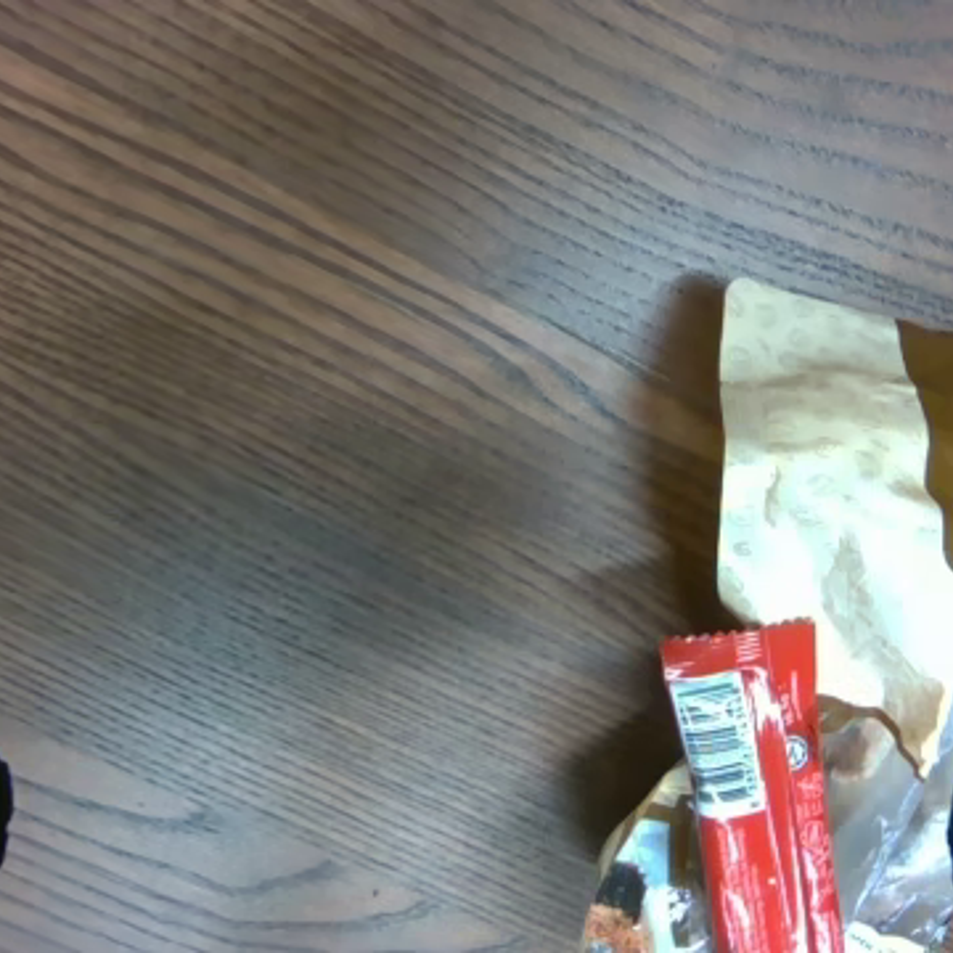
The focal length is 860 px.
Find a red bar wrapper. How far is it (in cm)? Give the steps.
Location: (737, 673)
Opposite edges: (696, 798), (823, 786)
Span in pixels = √((823 - 696)² + (798 - 786)²) = 128 px
Actual span ≈ 2.9 cm
Depth = focal length × actual span / span in pixels = 860 × 2.9 / 128 = 19.5 cm
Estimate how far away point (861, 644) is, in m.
0.191
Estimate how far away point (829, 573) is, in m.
0.188
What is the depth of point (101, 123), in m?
0.200
